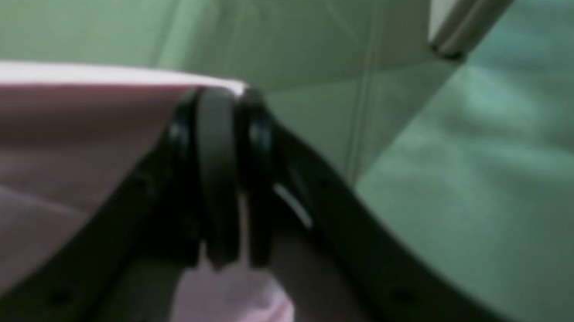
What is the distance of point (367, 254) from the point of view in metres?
0.067

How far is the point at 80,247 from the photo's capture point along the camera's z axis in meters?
0.064

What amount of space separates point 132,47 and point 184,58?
38mm

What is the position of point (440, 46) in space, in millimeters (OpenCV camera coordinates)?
(100, -76, 292)

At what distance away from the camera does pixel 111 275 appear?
0.195 ft

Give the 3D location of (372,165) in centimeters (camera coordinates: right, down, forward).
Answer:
(5.0, 0.2, 26.1)

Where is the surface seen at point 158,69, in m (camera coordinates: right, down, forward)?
(-0.086, -0.062, 0.275)

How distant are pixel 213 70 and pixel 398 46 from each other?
0.128m

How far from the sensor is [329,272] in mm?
69

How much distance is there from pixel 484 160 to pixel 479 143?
1.1cm

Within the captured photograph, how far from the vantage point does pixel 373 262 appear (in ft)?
0.217

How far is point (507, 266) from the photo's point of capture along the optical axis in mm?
241

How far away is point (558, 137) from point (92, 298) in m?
0.284

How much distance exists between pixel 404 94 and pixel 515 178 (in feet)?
0.260

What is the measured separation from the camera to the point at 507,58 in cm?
29.6

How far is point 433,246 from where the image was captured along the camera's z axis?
0.243 m

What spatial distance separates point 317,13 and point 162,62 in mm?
115

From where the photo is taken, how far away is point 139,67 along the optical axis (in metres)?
0.274
